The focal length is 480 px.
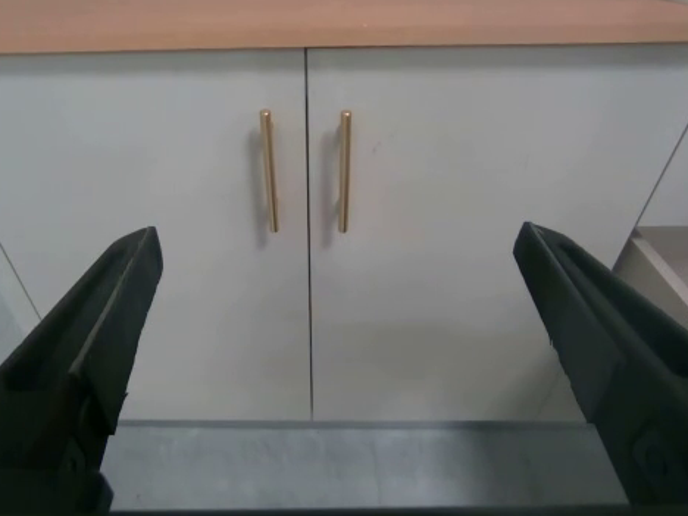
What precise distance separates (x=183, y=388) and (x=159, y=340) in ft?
0.41

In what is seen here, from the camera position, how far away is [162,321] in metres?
0.69

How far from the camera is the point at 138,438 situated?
3.068ft

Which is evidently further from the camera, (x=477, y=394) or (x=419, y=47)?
(x=477, y=394)

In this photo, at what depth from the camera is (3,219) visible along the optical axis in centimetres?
56.4

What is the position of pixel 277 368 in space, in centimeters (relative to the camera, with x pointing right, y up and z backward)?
(-11.0, -17.8, -77.3)

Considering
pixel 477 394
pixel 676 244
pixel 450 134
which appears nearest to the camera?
pixel 450 134

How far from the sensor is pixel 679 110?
523mm

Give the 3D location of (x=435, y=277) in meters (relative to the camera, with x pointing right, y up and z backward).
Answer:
(0.121, -0.026, -0.660)

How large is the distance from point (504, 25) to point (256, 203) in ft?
1.02

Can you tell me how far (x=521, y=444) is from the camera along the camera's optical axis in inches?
38.49

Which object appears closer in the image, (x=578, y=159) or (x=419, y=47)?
(x=419, y=47)

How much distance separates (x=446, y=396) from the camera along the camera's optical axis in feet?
2.77

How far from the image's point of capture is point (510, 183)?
568 millimetres

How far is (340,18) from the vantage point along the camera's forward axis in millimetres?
466

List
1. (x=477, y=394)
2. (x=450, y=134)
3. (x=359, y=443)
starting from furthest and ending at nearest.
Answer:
(x=359, y=443)
(x=477, y=394)
(x=450, y=134)

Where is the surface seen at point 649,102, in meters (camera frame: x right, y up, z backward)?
(0.308, 0.158, -0.514)

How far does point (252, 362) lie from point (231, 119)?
410 mm

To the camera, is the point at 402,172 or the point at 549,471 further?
the point at 549,471

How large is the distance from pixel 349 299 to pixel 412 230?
142 millimetres

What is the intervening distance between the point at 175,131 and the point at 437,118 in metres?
0.28

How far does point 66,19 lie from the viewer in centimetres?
46.6

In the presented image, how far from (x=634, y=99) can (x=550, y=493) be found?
0.72 metres
